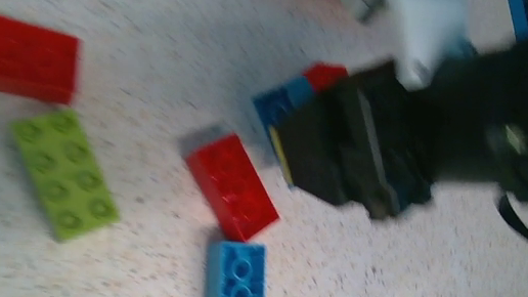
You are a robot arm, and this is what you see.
Is the green lego at (64, 174) lost if only the left half of the frame is kept?
[A] no
[B] yes
[A]
Pick the item nearer the photo's right edge: the green lego at (64, 174) or the red lego at (232, 185)?
[A] the red lego
[B] the green lego
[A]
